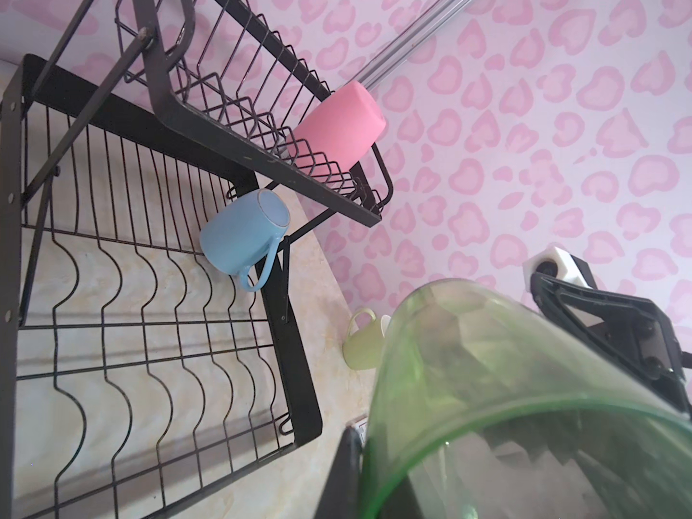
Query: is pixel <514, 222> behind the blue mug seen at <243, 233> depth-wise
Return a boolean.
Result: true
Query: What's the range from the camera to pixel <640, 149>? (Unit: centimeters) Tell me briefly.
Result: Pixel <640, 149> is at a depth of 54.1 cm.
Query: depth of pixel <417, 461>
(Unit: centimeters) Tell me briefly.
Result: Pixel <417, 461> appears at a camera distance of 6.4 cm.
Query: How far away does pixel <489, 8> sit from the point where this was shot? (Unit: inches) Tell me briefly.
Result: The range from the camera to pixel <489, 8> is 24.5 in.
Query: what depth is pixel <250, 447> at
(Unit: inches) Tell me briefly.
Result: Pixel <250, 447> has a depth from the camera of 15.0 in.
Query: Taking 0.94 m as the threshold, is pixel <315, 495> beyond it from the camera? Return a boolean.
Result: false
